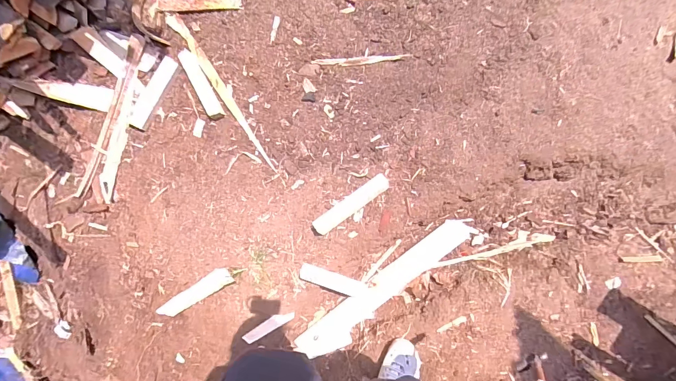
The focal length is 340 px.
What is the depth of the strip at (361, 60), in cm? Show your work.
Endpoints: (310, 62), (412, 56)
Physical span ≈ 36.6 cm
Span in the image = √((412 − 310)² + (62 − 56)²) = 102 px
Depth = focal length × physical span ÷ span in the image = 340 × 36.6 ÷ 102 = 122.0 cm
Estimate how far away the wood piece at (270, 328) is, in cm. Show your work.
Endpoints: (244, 340), (293, 312)
Physical span ≈ 20.3 cm
Span in the image = √((293 − 244)² + (340 − 312)²) = 56 px
Depth = focal length × physical span ÷ span in the image = 340 × 20.3 ÷ 56 = 123.2 cm
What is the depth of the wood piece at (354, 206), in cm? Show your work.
Endpoints: (314, 230), (387, 178)
Physical span ≈ 30.4 cm
Span in the image = √((387 − 314)² + (230 − 178)²) = 90 px
Depth = focal length × physical span ÷ span in the image = 340 × 30.4 ÷ 90 = 114.8 cm
